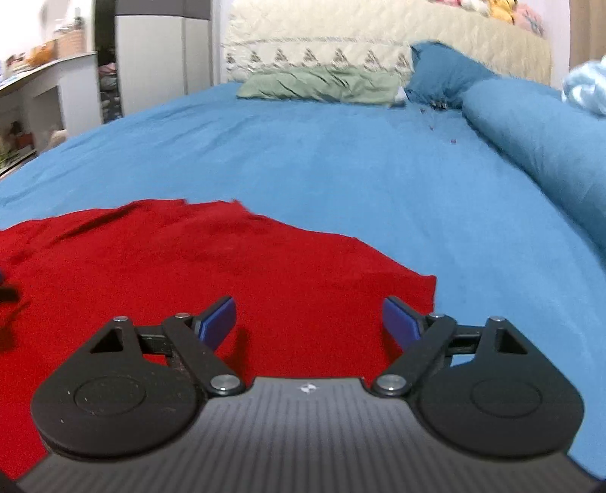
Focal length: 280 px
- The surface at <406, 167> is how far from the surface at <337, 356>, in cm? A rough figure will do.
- 30 cm
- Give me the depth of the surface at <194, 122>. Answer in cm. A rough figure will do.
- 61 cm
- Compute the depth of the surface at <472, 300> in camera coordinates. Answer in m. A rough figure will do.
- 0.16 m
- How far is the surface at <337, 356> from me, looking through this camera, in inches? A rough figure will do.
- 5 in
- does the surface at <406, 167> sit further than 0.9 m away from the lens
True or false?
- False
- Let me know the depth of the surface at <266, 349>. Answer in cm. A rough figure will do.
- 14 cm
